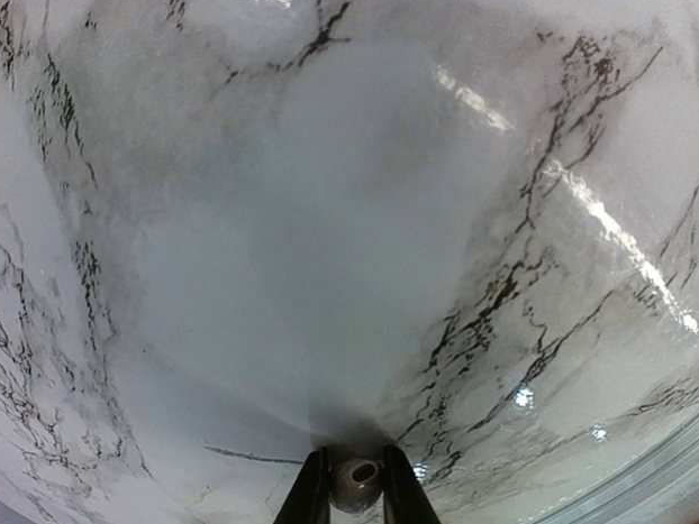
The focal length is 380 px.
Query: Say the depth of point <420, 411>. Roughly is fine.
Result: 8 centimeters
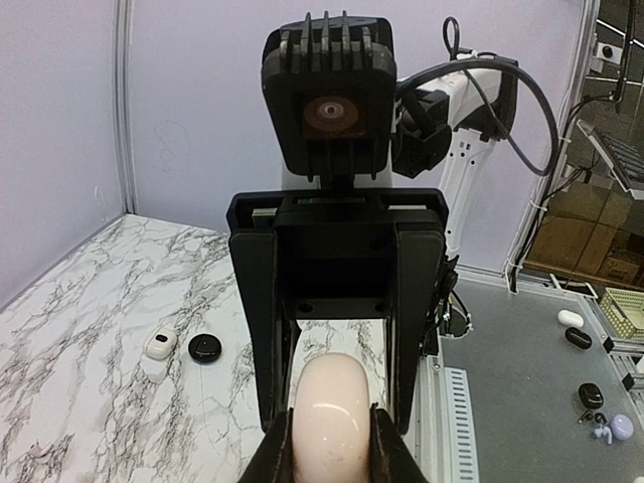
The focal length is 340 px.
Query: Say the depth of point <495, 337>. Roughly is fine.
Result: 57 centimeters
